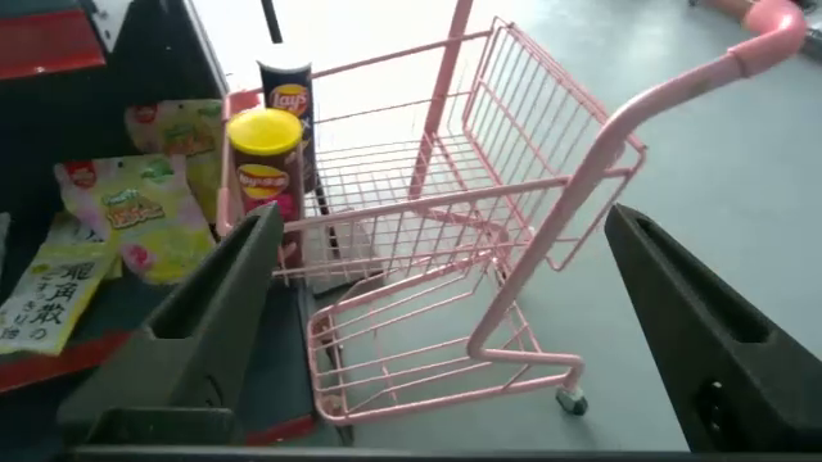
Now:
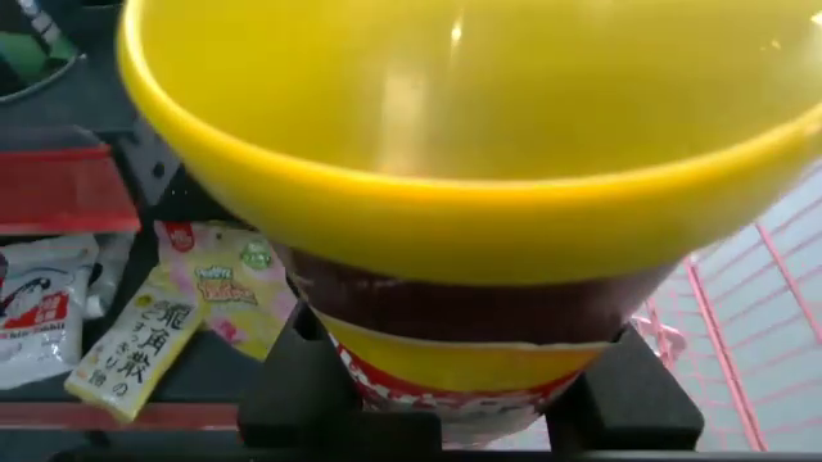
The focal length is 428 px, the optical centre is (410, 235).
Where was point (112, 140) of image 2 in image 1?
[80, 4]
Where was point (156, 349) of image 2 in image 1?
[67, 297]
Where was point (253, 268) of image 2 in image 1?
[157, 182]
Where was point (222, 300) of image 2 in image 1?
[131, 225]
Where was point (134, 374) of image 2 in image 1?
[49, 319]
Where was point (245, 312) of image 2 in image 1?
[154, 230]
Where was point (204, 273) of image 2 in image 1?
[112, 200]
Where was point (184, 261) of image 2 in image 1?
[89, 195]
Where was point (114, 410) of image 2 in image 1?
[37, 350]
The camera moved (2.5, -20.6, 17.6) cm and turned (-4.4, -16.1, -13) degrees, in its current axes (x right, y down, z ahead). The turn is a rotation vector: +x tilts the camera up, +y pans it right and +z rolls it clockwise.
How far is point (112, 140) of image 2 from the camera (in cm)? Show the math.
Same point in image 1: (80, 4)
Lens distortion: small
Corrected for the turn = (80, 4) rotated by (4.4, 16.1, 13) degrees = (285, -54)
Disparity in y = -54 − 140 = -194 px
Pixels from centre = -54 − 235 = -289 px
Depth = (focal length × move down − pixels from centre × move ahead) / disparity = (428 × (-20.6) − (-289) × 17.6) / (-194) = (-8816.8 − (-5086.4)) / (-194) = -3730.4 / (-194) = 19.2 cm
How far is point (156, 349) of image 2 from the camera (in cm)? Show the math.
Same point in image 1: (67, 297)
Lens distortion: small
Corrected for the turn = (67, 297) rotated by (4.4, 16.1, 13) degrees = (231, 203)
Disparity in y = 203 − 349 = -146 px
Pixels from centre = 203 − 235 = -32 px
Depth = (focal length × move down − pixels from centre × move ahead) / disparity = (428 × (-20.6) − (-32) × 17.6) / (-146) = (-8816.8 − (-563.2)) / (-146) = -8253.6 / (-146) = 56.5 cm
